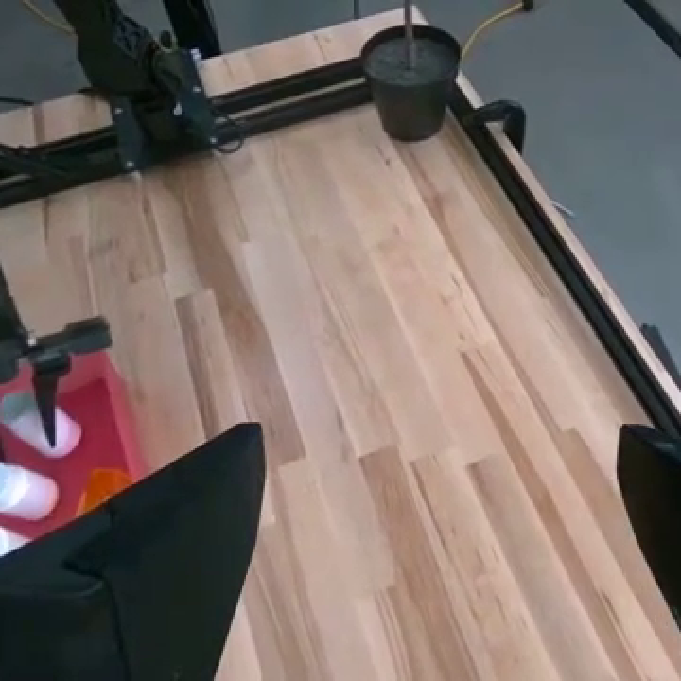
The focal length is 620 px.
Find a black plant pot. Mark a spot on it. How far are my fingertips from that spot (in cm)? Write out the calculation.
Where the fingertips would meet: at (453, 445), depth ~ 10.9 cm
Black plant pot: at (409, 87), depth ~ 70.7 cm
Forward = object depth - fingertip depth = 70.7 - 10.9 = 59.8 cm
Right of the fingertips ~ 0.8 cm
Down from the fingertips ~ -31.0 cm
Distance = sqrt(forward**2 + right**2 + down**2) = sqrt(59.8**2 + 0.8**2 + (-31.0)**2) = 67.4 cm
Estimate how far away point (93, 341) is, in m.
0.506
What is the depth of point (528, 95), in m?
2.110
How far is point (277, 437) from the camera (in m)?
0.596
